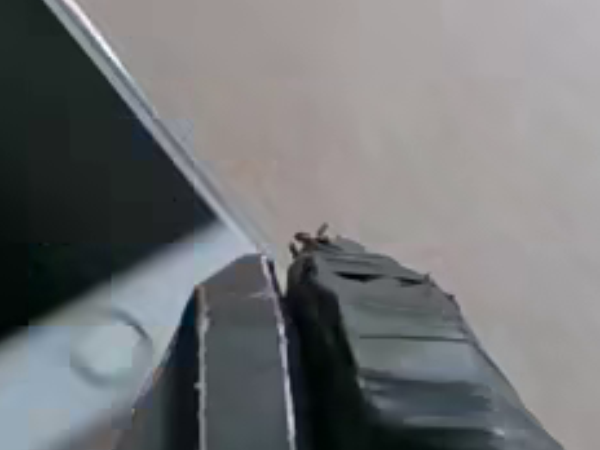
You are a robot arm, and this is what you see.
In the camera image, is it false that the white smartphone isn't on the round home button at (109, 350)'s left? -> Yes.
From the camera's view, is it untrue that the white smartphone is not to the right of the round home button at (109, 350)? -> No.
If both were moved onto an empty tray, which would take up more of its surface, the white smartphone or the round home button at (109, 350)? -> The white smartphone.
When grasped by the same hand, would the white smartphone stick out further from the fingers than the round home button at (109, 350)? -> Yes.
